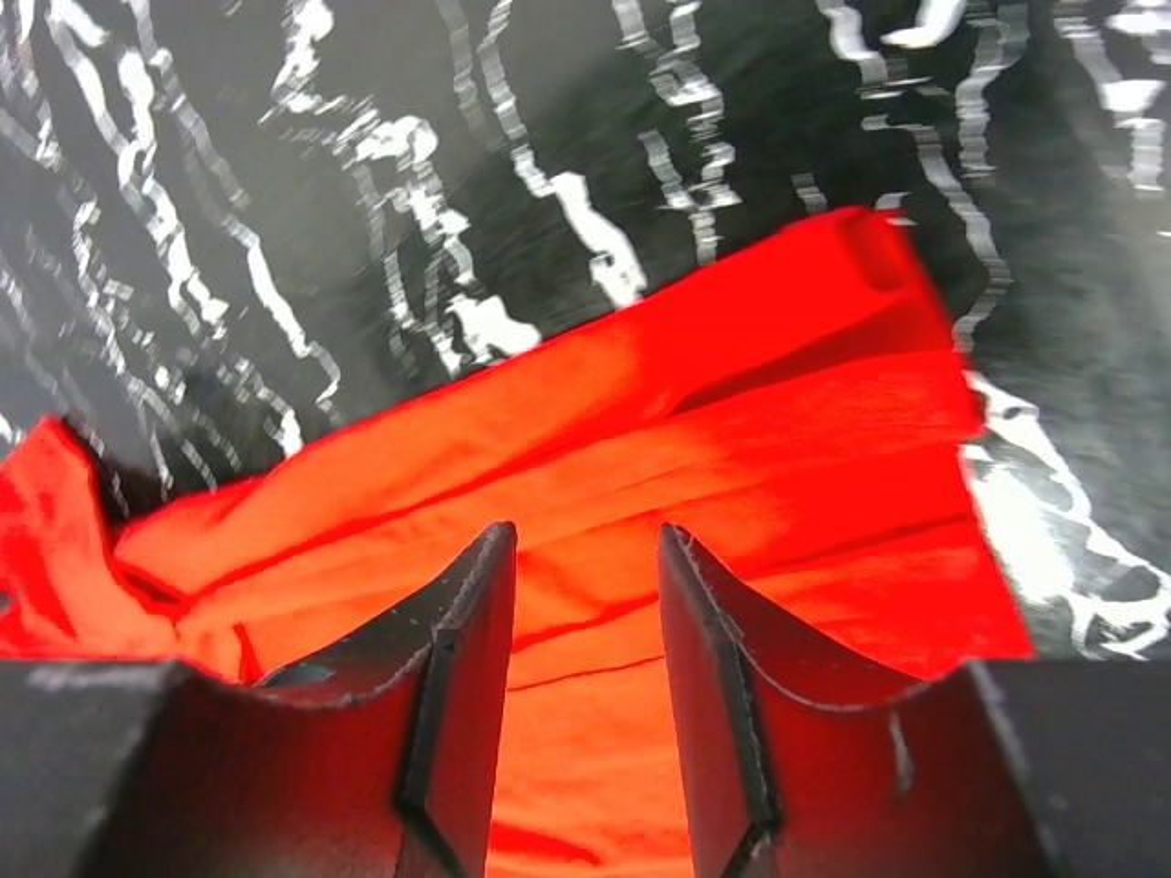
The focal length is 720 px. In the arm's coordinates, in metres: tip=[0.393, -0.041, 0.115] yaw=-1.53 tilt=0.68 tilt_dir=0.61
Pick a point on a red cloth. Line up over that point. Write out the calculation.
Red cloth: at (778, 406)
Going straight down, the gripper lands at: (697, 432)
Offset right in the picture ≈ 0.024 m
Offset up in the picture ≈ 0.011 m
Picture right, in the arm's axes = (cos(yaw), sin(yaw)) = (cos(-1.53), sin(-1.53)) = (0.041, -0.999)
Picture up, in the arm's axes = (-sin(yaw), cos(yaw)) = (0.999, 0.041)
Move = offset right × picture right + offset up × picture up = 0.024 × (0.041, -0.999) + 0.011 × (0.999, 0.041) = (0.012, -0.024) m
New position = tip + move = (0.393, -0.041) + (0.012, -0.024) = (0.405, -0.065) m
Distance to move = √(0.012² + (-0.024)²) = 0.027 m
Lined up before moving (within 0.02 m)? 0.027 ≥ 0.02, so no
